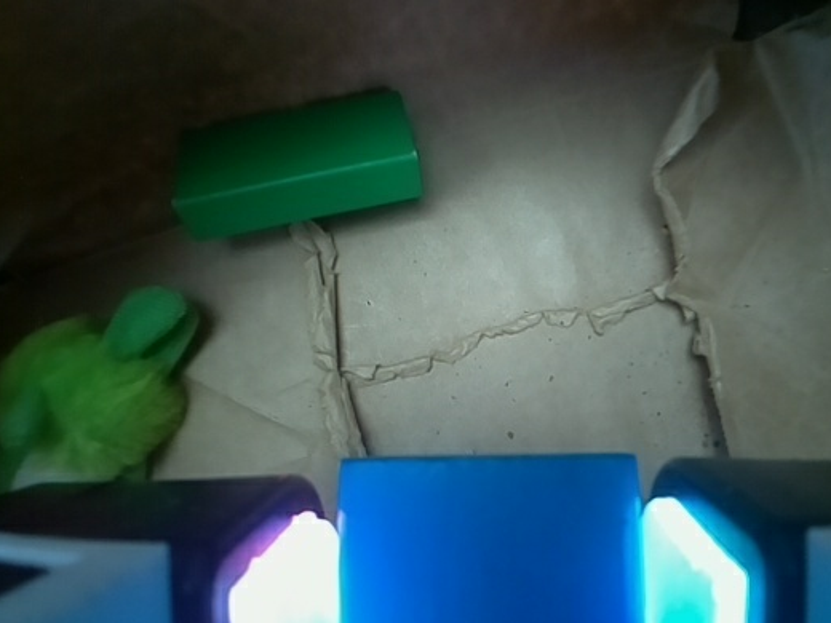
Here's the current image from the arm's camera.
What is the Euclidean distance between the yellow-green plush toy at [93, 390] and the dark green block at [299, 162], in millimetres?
Roughly 78mm in a straight line.
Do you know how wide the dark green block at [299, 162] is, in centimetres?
3.2cm, roughly.
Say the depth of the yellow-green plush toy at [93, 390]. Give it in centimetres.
12.6cm or so.
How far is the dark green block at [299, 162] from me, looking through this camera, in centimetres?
The camera is 13.7cm from the dark green block at [299, 162].
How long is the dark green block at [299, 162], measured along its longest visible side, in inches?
That's around 2.5in.
